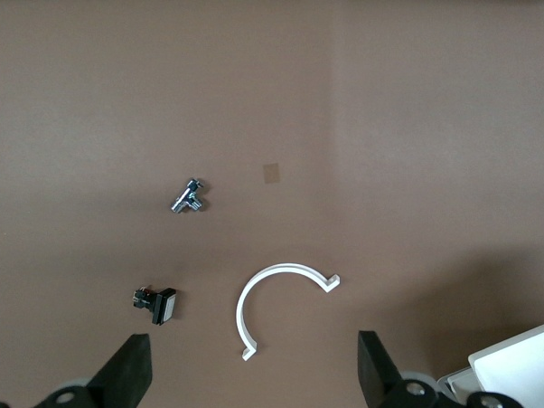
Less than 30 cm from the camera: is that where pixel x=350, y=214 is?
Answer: No.
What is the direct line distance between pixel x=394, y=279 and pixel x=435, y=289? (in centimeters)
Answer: 6.7
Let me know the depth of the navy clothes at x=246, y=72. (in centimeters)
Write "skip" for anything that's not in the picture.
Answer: skip
